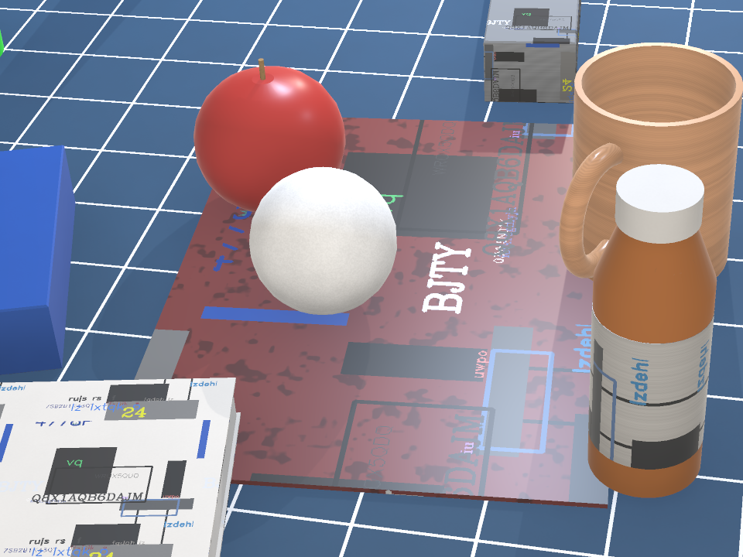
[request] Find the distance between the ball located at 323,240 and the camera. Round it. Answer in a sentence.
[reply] The ball located at 323,240 appears at a camera distance of 68 cm.
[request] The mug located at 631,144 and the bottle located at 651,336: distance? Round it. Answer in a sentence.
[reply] From the mug located at 631,144 to the bottle located at 651,336 it is 13 cm.
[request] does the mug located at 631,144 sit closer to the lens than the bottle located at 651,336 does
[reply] No
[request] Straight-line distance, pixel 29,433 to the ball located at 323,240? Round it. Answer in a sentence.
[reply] A string stretched from pixel 29,433 to the ball located at 323,240 would measure 14 cm.
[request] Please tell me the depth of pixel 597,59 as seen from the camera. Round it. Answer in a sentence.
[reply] The picture puts pixel 597,59 at a depth of 71 cm.
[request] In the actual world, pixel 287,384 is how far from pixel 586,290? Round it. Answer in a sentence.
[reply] Taking depth into account, pixel 287,384 and pixel 586,290 are 14 cm apart.
